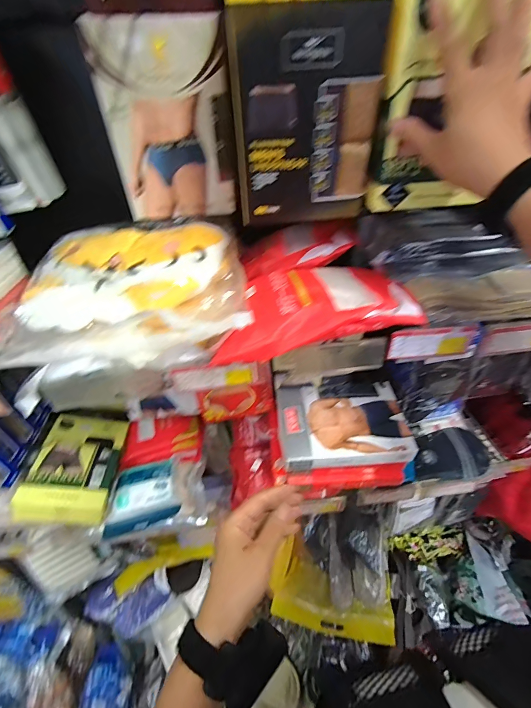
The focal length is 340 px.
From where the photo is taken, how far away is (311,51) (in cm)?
27.9

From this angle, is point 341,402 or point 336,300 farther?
point 341,402

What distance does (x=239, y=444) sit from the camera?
2.149ft

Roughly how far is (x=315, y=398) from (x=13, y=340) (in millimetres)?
422

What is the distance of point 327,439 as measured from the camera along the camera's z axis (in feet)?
1.701

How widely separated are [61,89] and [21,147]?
102 mm

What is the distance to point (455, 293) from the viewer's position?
0.376 meters

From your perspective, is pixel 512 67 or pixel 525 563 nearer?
pixel 512 67

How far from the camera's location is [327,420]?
1.793 feet

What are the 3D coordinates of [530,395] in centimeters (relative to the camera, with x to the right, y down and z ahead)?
(51.7, 8.1, 66.1)

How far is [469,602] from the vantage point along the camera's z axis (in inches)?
33.15

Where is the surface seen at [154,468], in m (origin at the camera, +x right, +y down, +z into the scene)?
(-0.200, 0.206, 0.610)

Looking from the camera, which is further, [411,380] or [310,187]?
[411,380]

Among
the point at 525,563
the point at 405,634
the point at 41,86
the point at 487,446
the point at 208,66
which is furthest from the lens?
the point at 525,563

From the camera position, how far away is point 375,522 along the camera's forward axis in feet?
2.855

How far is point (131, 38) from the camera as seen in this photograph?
0.327 m

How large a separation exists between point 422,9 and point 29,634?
144.8 cm

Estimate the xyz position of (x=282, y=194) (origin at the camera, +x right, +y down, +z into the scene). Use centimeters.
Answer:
(1.8, -17.2, 36.7)

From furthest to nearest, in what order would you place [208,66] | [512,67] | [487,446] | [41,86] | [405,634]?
[405,634]
[487,446]
[41,86]
[208,66]
[512,67]

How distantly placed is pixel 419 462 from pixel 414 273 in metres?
0.366

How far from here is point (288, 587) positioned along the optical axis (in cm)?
88.6

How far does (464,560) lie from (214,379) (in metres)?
0.929

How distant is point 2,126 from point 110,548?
0.723m
